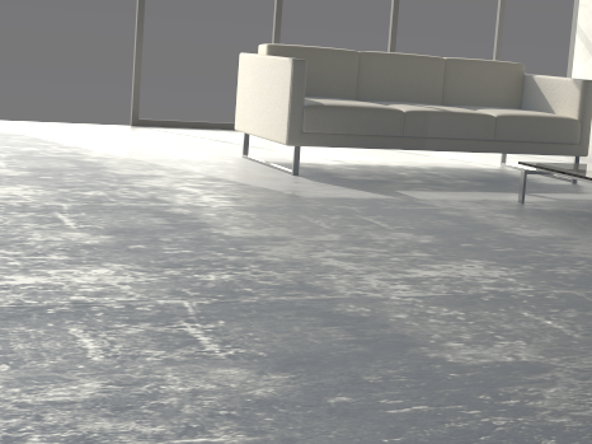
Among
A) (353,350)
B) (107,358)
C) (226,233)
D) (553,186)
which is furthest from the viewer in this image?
(553,186)

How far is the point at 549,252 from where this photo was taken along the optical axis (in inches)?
157

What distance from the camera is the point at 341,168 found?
6.24 m

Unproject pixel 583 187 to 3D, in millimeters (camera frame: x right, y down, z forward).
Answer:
(1596, -190, 6181)

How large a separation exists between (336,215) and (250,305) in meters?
1.66

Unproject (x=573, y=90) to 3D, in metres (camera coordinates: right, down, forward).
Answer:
(1.60, -0.75, 6.41)

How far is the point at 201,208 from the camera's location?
14.6 ft

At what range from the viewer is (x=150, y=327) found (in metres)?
2.60

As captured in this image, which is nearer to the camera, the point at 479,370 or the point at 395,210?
the point at 479,370

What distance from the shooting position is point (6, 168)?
5.20 metres

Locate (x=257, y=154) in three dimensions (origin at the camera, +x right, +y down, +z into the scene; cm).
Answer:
(-23, -40, 666)

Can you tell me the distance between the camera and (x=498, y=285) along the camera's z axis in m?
3.34

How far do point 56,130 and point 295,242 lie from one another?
380 cm

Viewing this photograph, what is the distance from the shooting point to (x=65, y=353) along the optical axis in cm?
235

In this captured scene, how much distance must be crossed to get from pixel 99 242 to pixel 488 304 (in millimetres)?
1262

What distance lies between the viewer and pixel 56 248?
343 cm

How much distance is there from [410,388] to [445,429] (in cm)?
24

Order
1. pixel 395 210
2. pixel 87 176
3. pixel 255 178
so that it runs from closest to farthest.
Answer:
pixel 395 210 → pixel 87 176 → pixel 255 178

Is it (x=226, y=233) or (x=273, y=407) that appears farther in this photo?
(x=226, y=233)

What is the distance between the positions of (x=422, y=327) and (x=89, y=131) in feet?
16.1

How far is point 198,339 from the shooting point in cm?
253

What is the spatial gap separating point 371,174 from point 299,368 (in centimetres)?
374

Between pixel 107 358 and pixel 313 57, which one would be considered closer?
pixel 107 358
